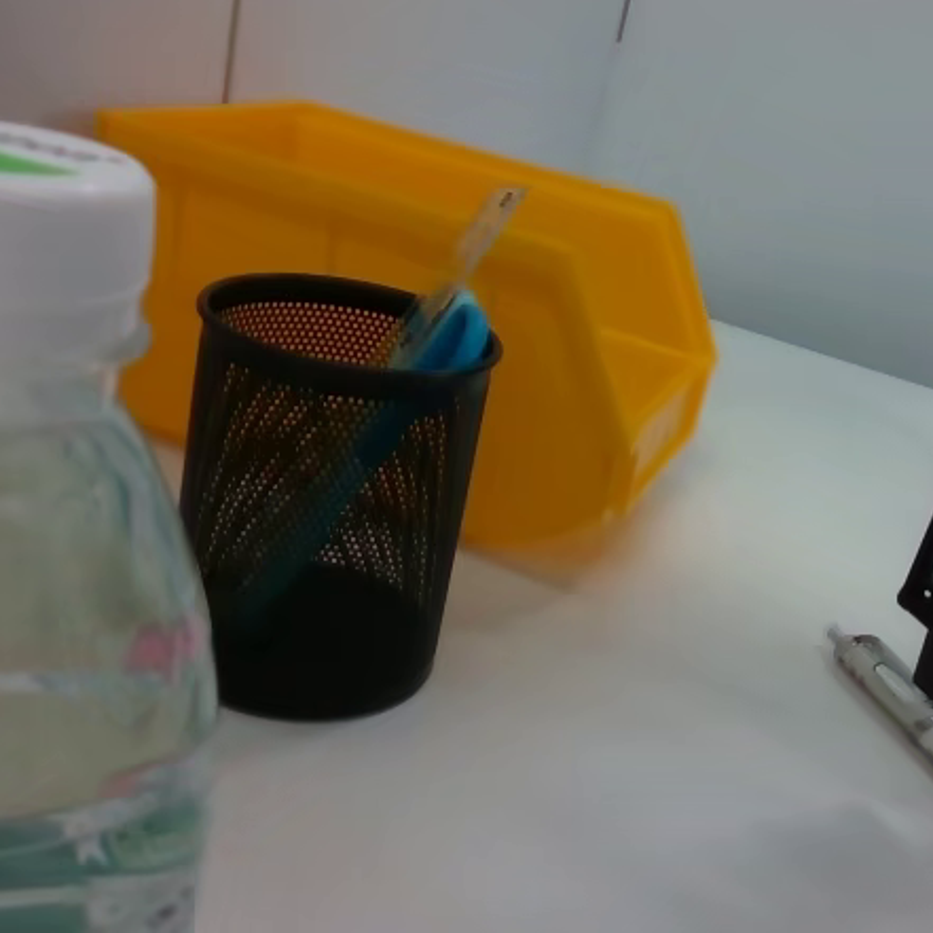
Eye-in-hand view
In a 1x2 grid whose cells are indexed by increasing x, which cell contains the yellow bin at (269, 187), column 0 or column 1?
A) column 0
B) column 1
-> A
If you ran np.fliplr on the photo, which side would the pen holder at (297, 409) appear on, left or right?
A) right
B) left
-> A
